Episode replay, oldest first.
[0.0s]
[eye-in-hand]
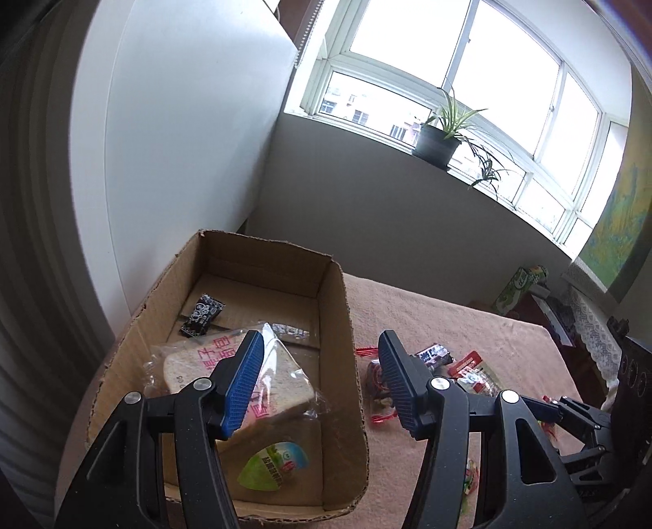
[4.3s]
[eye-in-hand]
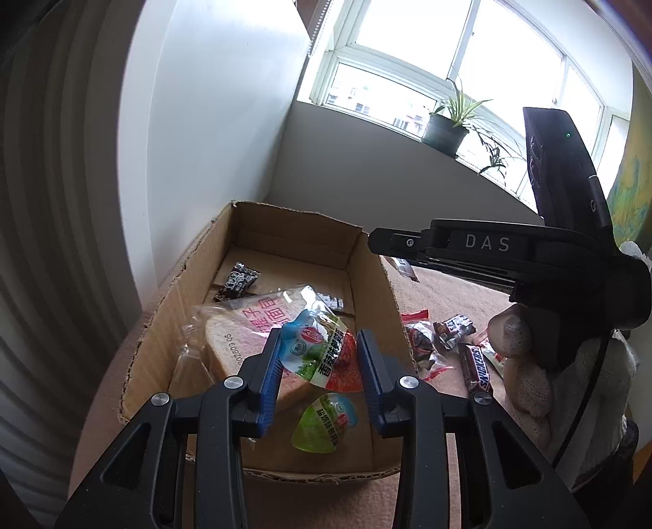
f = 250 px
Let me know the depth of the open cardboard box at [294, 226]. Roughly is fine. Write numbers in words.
two hundred ninety-two millimetres
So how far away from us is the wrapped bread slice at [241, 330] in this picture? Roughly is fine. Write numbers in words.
one hundred fifty-seven millimetres
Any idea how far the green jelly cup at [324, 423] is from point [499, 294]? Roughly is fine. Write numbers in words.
four hundred seventy-two millimetres
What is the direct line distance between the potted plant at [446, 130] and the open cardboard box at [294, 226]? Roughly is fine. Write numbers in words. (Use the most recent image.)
six hundred seventy-seven millimetres
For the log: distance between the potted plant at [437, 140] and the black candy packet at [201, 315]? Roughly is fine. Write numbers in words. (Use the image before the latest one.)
seven hundred seventy-three millimetres
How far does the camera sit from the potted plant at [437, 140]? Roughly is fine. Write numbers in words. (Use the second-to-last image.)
six hundred thirty-nine millimetres
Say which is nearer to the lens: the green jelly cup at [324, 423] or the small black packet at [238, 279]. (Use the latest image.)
the green jelly cup
